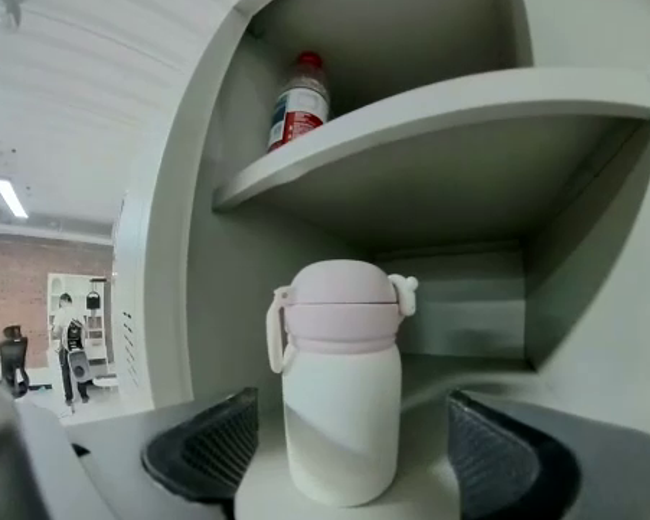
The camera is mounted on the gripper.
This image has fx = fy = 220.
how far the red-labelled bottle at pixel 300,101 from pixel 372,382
Around 0.26 meters
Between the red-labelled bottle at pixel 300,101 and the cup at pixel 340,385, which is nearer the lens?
The cup
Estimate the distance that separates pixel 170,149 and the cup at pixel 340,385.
Around 0.18 meters
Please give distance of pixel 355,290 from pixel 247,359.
Around 0.15 meters
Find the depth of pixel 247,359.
Around 0.19 meters
